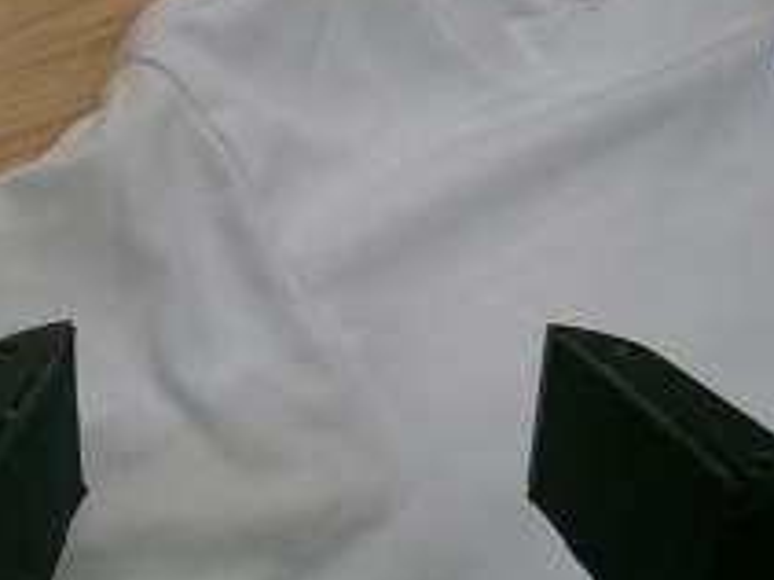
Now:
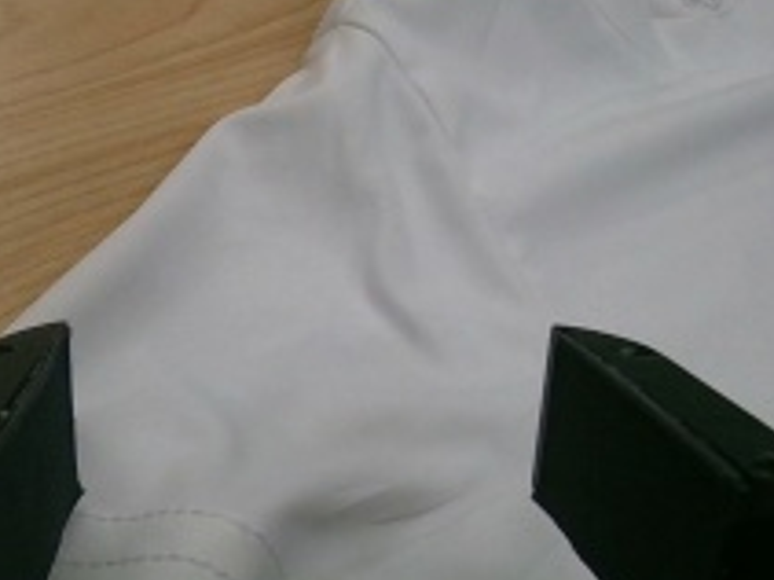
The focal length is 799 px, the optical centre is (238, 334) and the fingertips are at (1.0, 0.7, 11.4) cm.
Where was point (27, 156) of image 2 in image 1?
out of view
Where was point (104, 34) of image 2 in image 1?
[21, 10]
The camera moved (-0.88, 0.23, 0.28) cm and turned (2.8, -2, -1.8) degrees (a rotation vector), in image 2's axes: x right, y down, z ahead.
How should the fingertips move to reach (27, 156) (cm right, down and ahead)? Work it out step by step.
Match in image 1: out of view, so can't triangulate
Depth by eye ≈ 13.9 cm
Right of the camera = (x − centre x) × depth ÷ focal length = (27 − 238) × 13.9 ÷ 799 = -3.7 cm
Down from the camera = (y − centre y) × depth ÷ focal length = (156 − 334) × 13.9 ÷ 799 = -3.1 cm
From the fingertips = (right, down, depth) − fingertips = (-3.7, -3.1, 13.9) − (1.0, 0.7, 11.4) = (-4.7, -3.8, 2.5) cm
Between the fingers? no
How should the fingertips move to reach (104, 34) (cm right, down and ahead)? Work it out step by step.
Match in image 1: (21, 10)
Lens distortion: small
Without the rotation = (21, 10) rotated by (-2.8, 2, 1.8) degrees = (64, 51)
Disparity in x = 64 − 104 = -40 px
Pixels from centre = 64 − 238 = -174 px
Depth = (focal length × move right − pixels from centre × move ahead) ÷ disparity = (799 × (-0.88) − (-174) × 0.28) ÷ (-40) = (-703.12 − (-48.72)) ÷ (-40) = -654.4 ÷ (-40) = 16.4 cm
Right of the camera = (x − centre x) × depth ÷ focal length = (104 − 238) × 16.4 ÷ 799 = -2.8 cm
Down from the camera = (y − centre y) × depth ÷ focal length = (34 − 334) × 16.4 ÷ 799 = -6.2 cm
From the fingertips = (right, down, depth) − fingertips = (-2.8, -6.2, 16.4) − (1.0, 0.7, 11.4) = (-3.8, -6.9, 5.0) cm
Between the fingers? no
